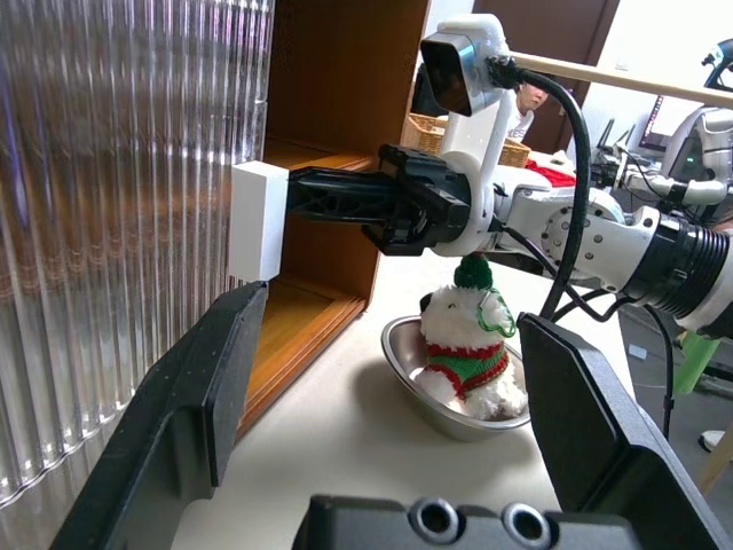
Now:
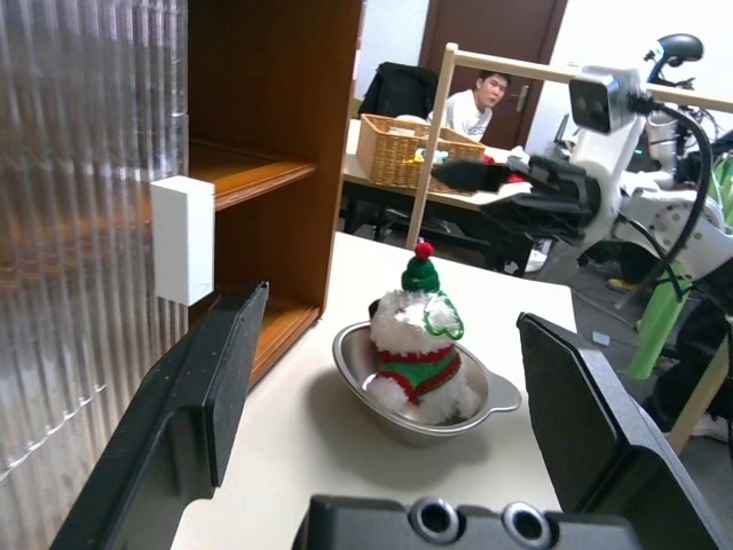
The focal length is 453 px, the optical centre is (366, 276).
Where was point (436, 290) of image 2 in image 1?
[490, 287]
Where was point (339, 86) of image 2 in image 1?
[399, 81]
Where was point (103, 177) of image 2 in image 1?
[194, 159]
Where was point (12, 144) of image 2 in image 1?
[126, 124]
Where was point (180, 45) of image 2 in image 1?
[267, 37]
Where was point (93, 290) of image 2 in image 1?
[177, 265]
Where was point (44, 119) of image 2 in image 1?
[153, 102]
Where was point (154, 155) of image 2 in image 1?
[237, 139]
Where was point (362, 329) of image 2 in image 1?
[411, 322]
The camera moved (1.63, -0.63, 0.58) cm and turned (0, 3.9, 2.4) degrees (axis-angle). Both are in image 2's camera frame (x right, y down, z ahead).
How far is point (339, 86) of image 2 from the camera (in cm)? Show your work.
Match in image 1: (399, 81)
Lens distortion: small
Corrected for the turn = (399, 81) rotated by (0, -3.9, -2.4) degrees = (360, 81)
Disparity in x = 360 − 339 = 21 px
Pixels from centre = 360 − 366 = -6 px
Depth = (focal length × move right − pixels from centre × move ahead) ÷ disparity = (453 × 1.63 − (-6) × 0.58) ÷ 21 = (738.39 − (-3.48)) ÷ 21 = 741.87 ÷ 21 = 35.3 cm
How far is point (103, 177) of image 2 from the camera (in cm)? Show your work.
Match in image 1: (194, 159)
Lens distortion: small
Corrected for the turn = (194, 159) rotated by (0, -3.9, -2.4) degrees = (153, 164)
Disparity in x = 153 − 103 = 50 px
Pixels from centre = 153 − 366 = -213 px
Depth = (focal length × move right − pixels from centre × move ahead) ÷ disparity = (453 × 1.63 − (-213) × 0.58) ÷ 50 = (738.39 − (-123.54)) ÷ 50 = 861.93 ÷ 50 = 17.2 cm
